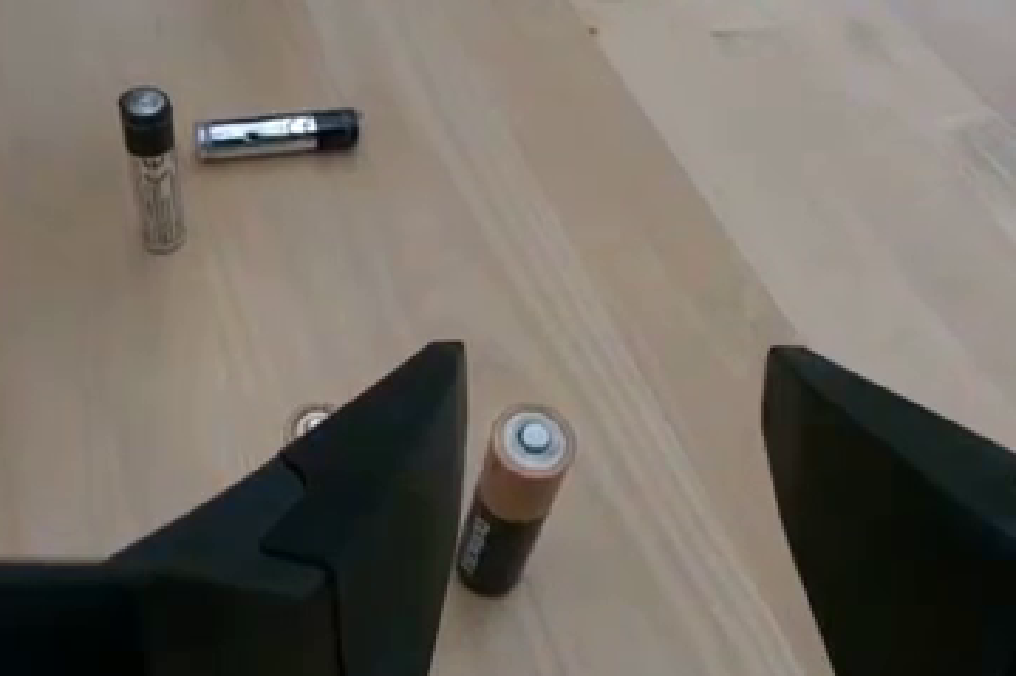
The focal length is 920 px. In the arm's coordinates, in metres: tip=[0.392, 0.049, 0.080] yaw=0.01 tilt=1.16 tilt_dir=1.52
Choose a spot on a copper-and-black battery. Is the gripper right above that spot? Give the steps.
Copper-and-black battery: at (533, 445)
Where the gripper would land: (530, 658)
Gap right in the picture ≈ -0.006 m
Gap up in the picture ≈ 0.014 m
Picture right, in the arm's axes = (cos(yaw), sin(yaw)) = (cos(0.01), sin(0.01)) = (1.000, 0.010)
Picture up, in the arm's axes = (-sin(yaw), cos(yaw)) = (-0.010, 1.000)
Move = gap right × picture right + gap up × picture up = -0.006 × (1.000, 0.010) + 0.014 × (-0.010, 1.000) = (-0.006, 0.014) m
Target = tip + move = (0.392, 0.049) + (-0.006, 0.014) = (0.386, 0.063) m
Distance to move = √((-0.006)² + 0.014²) = 0.015 m
Lined up (within 0.02 m)? 0.015 < 0.02, so yes
